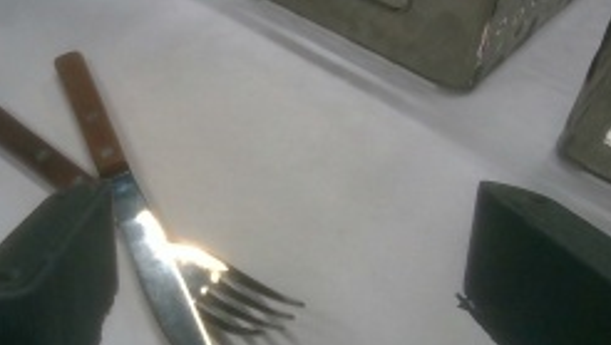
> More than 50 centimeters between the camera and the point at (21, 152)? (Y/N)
N
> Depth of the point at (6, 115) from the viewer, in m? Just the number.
0.251
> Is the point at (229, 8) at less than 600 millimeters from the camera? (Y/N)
Y
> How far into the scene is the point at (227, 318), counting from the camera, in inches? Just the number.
7.5
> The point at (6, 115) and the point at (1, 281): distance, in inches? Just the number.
8.7
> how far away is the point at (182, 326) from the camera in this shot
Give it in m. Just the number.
0.188
